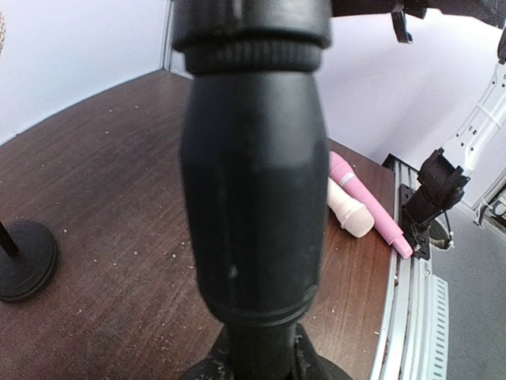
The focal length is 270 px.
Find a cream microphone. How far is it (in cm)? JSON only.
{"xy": [352, 213], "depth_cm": 37.6}
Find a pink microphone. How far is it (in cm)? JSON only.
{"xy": [341, 172], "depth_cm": 45.6}
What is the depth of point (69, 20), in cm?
36.9
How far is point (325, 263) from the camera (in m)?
0.352
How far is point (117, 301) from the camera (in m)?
0.244
